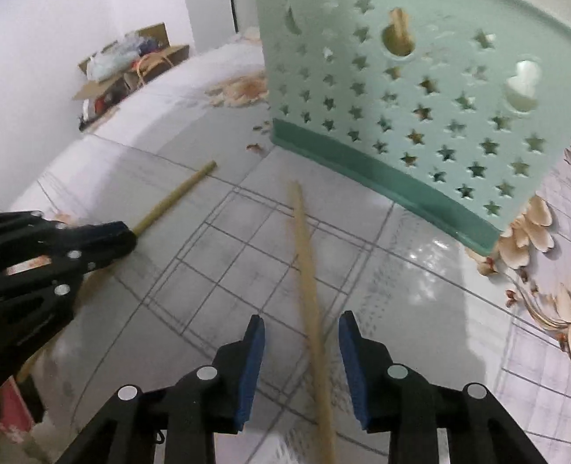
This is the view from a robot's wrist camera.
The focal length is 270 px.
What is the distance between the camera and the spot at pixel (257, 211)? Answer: The camera is separated from the spot at pixel (257, 211) by 17.2 centimeters.
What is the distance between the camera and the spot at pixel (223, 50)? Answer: The camera is separated from the spot at pixel (223, 50) by 39.8 centimeters.
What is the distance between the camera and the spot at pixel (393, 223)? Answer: The camera is separated from the spot at pixel (393, 223) by 15.8 centimeters.
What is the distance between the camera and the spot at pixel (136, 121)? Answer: The camera is separated from the spot at pixel (136, 121) by 27.7 centimeters.
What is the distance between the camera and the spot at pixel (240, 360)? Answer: The camera is separated from the spot at pixel (240, 360) by 8.3 centimeters.
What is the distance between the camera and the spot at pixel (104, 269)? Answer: The camera is separated from the spot at pixel (104, 269) by 15.9 centimeters.
